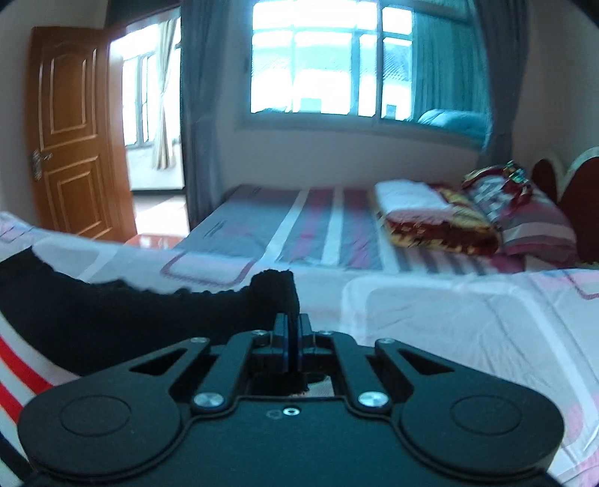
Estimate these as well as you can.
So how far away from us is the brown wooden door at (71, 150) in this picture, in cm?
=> 136.6
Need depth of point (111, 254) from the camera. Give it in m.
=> 0.353
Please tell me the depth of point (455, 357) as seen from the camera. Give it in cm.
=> 20.4
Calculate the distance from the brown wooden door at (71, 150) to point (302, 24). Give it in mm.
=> 1794
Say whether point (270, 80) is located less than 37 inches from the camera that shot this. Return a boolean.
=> false
